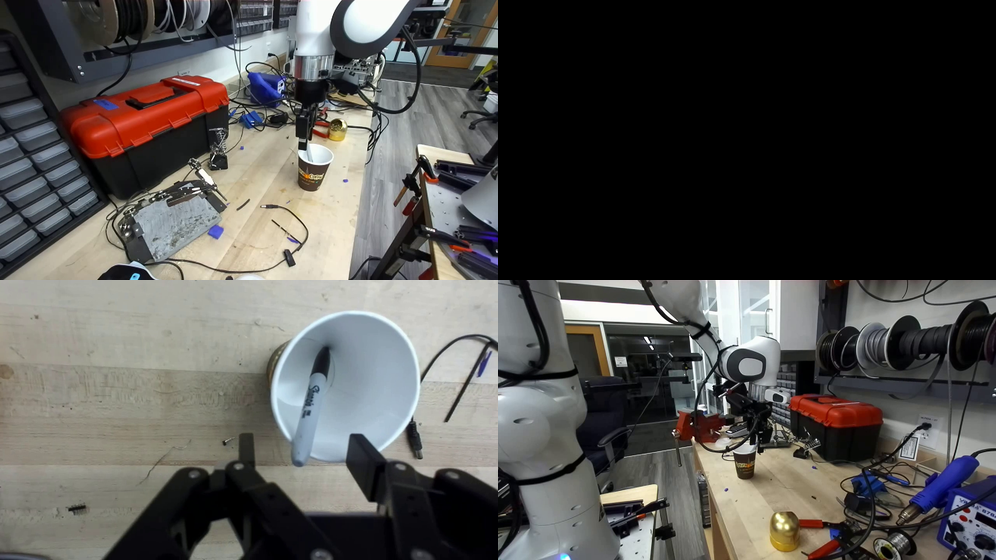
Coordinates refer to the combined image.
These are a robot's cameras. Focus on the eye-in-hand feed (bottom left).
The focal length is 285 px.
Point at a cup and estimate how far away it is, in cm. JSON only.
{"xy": [383, 377], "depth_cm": 18.9}
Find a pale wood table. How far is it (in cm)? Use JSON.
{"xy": [117, 431], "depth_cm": 26.4}
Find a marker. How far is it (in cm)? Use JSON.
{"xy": [311, 404], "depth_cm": 18.2}
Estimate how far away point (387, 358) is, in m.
0.180
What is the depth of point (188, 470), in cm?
11.5
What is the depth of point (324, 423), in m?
0.212
